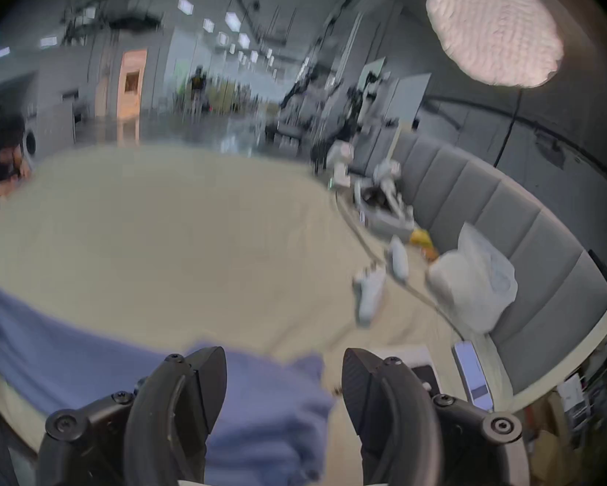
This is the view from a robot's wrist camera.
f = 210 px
How far off is point (233,325) from whoever took this picture?
1. 10.5 in 2. 5.1 in
1
Which is closer to the camera if you compare point (259,301) and point (361,252)?
1. point (361,252) 2. point (259,301)
2
Is point (346,208) nearer the camera than point (416,107), or is it the reverse?
1. point (346,208) 2. point (416,107)
1
Which is nearest the camera out of point (385,227) and point (365,306)?
1. point (385,227) 2. point (365,306)
2
Roughly how far is point (361,252) from point (259,301) in the actual scene?
1. 8.1 in 2. 12.2 in 3. 18.3 in
2
